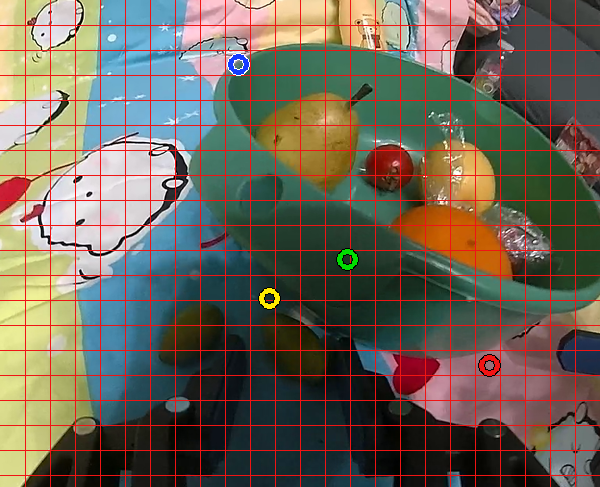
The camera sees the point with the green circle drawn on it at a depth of 2.7 inches.
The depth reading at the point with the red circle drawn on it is 5.0 inches.
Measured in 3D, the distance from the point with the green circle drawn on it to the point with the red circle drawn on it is 4.6 inches.
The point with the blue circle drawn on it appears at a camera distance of 5.2 inches.
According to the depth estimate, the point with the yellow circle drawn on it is 5.4 inches from the camera.
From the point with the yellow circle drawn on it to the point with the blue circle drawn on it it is 4.4 inches.
